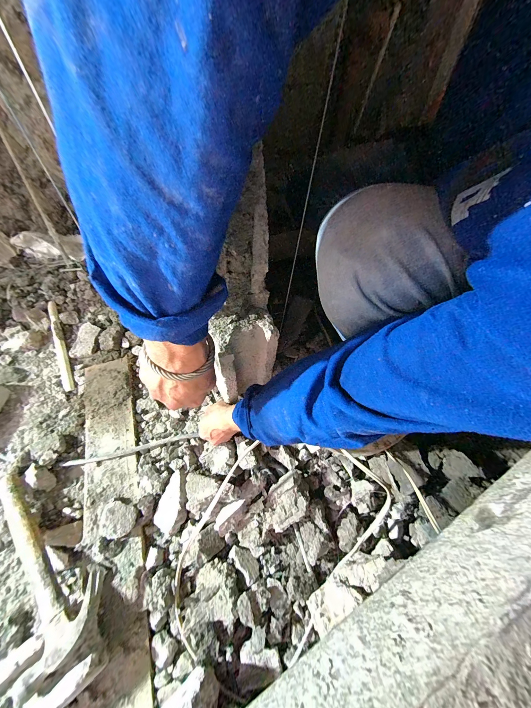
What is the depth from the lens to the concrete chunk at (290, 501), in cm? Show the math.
Edge pixels: (293, 470), (281, 533)
Real span across the view ≈ 11.7 cm
Apparent span = sqrt((293 - 281)^2 + (533 - 470)^2) = 64 px
Focal length ≈ 260 px
Depth = focal length * real span / apparent span = 260 * 11.7 / 64 = 47.5 cm
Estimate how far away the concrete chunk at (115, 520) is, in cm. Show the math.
Edge pixels: (115, 499), (115, 540)
Real span across the view ≈ 7.3 cm
Apparent span = 540 - 499 = 41 px
Depth = focal length * real span / apparent span = 260 * 7.3 / 41 = 46.3 cm
